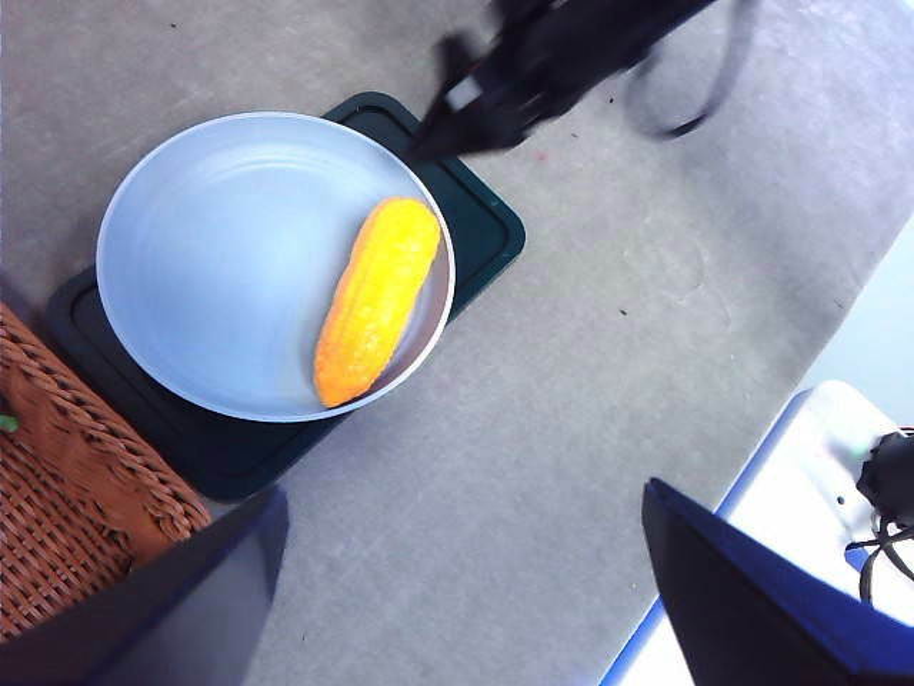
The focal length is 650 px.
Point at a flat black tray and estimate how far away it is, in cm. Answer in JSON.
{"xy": [486, 213], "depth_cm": 45.9}
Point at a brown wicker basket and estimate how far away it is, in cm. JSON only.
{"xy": [59, 500], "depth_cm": 33.1}
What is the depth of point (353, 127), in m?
0.461
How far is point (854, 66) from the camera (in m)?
0.618
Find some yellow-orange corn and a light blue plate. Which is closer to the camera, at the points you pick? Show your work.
Yellow-orange corn: at (376, 296), depth ~ 36.1 cm
Light blue plate: at (227, 256), depth ~ 40.0 cm
Compare the depths: 36.1 < 40.0
Answer: yellow-orange corn
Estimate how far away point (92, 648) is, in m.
0.072
